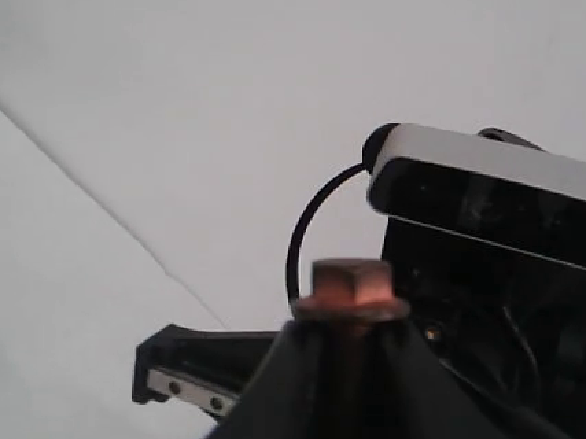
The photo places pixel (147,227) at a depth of 75.9 cm.
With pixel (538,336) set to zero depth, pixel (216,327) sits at 54.9 cm.
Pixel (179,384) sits 20.6 cm from the camera.
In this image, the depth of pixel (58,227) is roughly 68.6 cm.
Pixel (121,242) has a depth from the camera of 74.4 cm.
